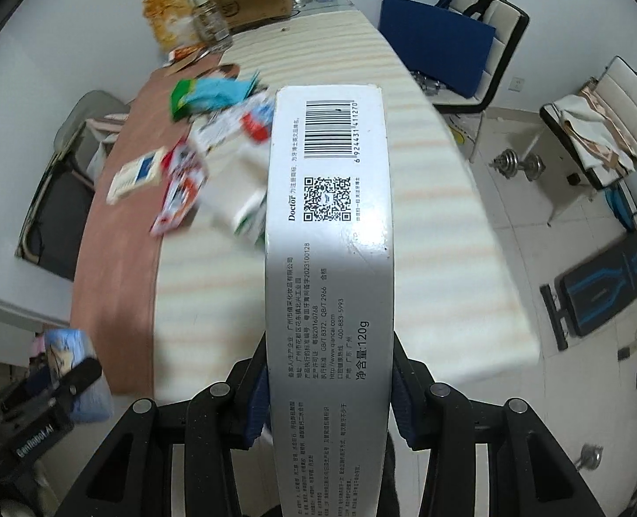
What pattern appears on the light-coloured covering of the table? The table covering has a pattern of soft, pale stripes.
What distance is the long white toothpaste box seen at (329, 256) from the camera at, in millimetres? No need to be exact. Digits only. 95
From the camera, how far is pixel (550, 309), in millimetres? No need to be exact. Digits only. 814
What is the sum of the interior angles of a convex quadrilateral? The interior angles of a convex quadrilateral add up to 360 degrees.
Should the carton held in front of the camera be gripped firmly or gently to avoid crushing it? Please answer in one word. Gently
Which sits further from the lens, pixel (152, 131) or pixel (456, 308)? pixel (152, 131)
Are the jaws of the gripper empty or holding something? Holding something
